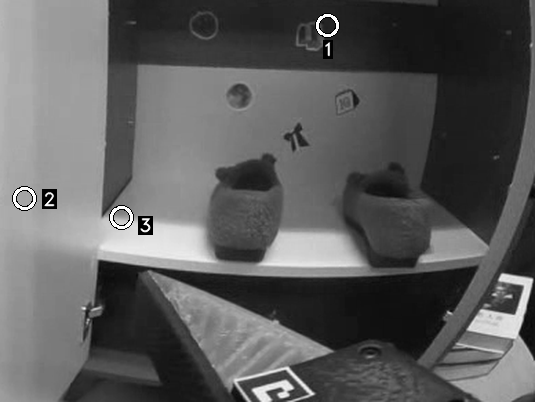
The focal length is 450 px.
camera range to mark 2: 241 mm
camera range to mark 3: 552 mm
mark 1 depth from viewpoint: 641 mm
